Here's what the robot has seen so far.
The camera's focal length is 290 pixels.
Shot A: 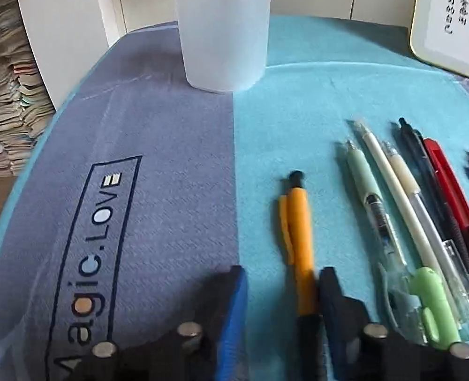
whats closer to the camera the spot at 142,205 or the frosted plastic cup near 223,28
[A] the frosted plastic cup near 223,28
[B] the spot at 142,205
B
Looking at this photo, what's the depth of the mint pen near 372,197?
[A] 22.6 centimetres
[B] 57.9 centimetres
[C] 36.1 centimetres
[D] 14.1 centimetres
D
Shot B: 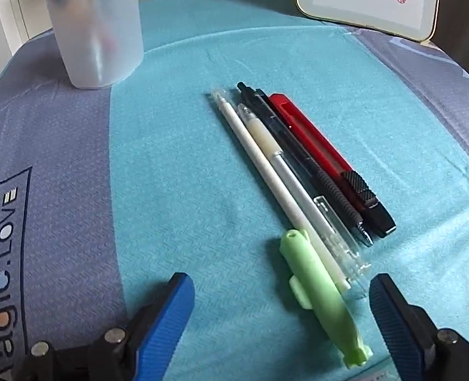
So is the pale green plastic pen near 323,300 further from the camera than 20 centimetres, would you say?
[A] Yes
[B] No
B
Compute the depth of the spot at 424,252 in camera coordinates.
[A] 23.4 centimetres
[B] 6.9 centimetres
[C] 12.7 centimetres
C
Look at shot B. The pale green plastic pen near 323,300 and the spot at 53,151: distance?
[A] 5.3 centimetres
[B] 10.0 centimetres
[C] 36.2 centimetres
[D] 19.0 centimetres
D
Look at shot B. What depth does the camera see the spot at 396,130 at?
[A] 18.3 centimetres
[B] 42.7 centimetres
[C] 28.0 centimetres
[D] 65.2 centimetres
A
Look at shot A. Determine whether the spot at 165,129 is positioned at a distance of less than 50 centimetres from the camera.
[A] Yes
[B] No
A
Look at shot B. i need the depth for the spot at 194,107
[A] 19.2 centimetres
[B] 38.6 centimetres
A
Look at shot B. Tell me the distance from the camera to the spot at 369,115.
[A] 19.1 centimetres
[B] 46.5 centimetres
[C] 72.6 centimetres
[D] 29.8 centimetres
A
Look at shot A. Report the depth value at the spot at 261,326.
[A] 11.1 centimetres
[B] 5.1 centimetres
A
